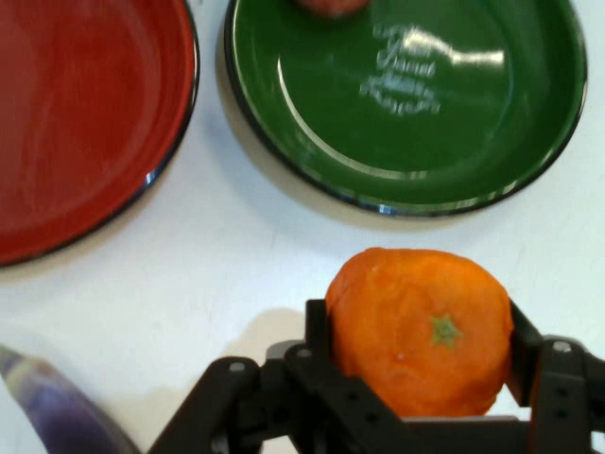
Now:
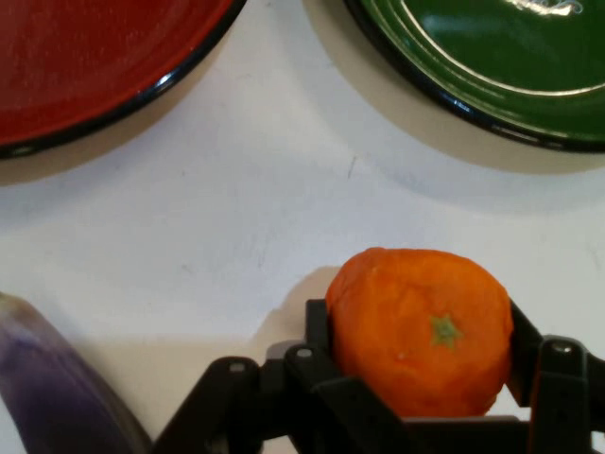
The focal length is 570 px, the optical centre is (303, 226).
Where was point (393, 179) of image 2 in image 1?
[305, 246]
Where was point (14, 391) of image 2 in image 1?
[40, 421]
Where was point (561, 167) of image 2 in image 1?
[431, 226]
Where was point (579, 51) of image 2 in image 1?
[439, 138]
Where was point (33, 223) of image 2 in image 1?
[47, 304]
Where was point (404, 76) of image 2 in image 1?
[299, 177]
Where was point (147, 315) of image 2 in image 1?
[131, 362]
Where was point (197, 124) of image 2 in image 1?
[159, 221]
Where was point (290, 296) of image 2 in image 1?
[234, 340]
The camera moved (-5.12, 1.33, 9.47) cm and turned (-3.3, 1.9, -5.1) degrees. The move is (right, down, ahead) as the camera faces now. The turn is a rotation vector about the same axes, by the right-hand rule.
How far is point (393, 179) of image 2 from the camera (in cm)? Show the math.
In image 1: (305, 246)
Lens distortion: small
With the camera's turn undone = (305, 246) rotated by (3.3, -1.9, 5.1) degrees = (286, 212)
Parallax in x = 286 - 393 = -107 px
Pixels from centre = 286 - 303 = -17 px
Depth = (focal length * move right - pixels from centre * move ahead) / parallax = (570 * (-5.12) - (-17) * 9.47) / (-107) = (-2918.4 - (-160.99)) / (-107) = -2757.41 / (-107) = 25.8 cm
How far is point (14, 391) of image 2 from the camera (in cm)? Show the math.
In image 1: (40, 421)
Lens distortion: small
With the camera's turn undone = (40, 421) rotated by (3.3, -1.9, 5.1) degrees = (6, 363)
Parallax in y = 363 - 391 = -28 px
Pixels from centre = 363 - 226 = 137 px
Depth = (focal length * move down - pixels from centre * move ahead) / parallax = (570 * 1.33 - 137 * 9.47) / (-28) = (758.1 - 1297.39) / (-28) = -539.29 / (-28) = 19.3 cm
